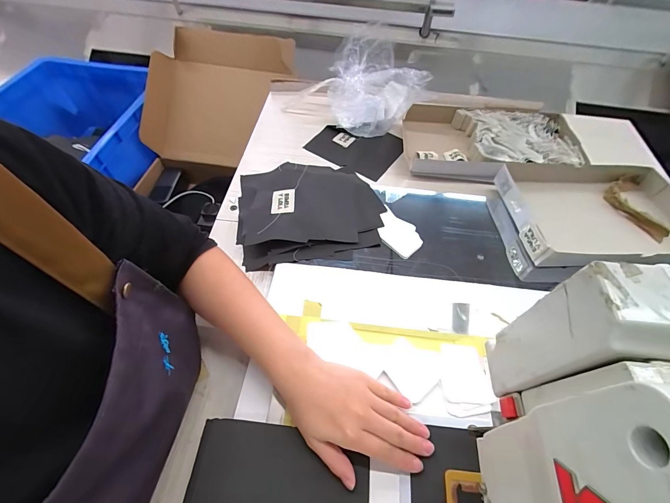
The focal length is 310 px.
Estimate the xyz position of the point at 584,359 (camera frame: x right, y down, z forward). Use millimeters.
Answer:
(128, 55, 159)

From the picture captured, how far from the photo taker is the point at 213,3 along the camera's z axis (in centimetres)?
87.8

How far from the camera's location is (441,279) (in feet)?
1.417

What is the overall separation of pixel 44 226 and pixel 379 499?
0.347m

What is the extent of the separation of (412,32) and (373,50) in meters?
0.511

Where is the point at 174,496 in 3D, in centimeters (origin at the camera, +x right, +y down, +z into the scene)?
(-16.0, 24.3, 30.7)

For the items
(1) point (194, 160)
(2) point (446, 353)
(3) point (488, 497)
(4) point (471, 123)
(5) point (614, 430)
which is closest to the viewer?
(5) point (614, 430)

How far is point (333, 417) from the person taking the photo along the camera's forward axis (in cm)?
29.4

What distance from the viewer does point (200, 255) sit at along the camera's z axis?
34.8cm

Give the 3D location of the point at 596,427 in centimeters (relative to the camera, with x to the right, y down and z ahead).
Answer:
(11.5, 7.8, 13.6)

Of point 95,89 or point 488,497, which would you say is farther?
point 95,89

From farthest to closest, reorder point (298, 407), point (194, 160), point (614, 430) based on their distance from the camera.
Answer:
point (194, 160)
point (298, 407)
point (614, 430)

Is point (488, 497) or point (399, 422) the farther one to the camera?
point (399, 422)

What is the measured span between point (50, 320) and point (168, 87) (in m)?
0.845

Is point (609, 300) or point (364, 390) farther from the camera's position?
point (364, 390)

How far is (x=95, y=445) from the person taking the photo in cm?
16.5

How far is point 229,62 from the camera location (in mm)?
774

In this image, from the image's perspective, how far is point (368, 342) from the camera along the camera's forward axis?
1.233ft

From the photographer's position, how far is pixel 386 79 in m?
0.650

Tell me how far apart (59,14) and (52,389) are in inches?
53.13

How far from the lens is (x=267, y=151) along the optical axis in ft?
1.897

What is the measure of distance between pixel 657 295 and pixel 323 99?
674mm

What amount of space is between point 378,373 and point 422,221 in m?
0.246
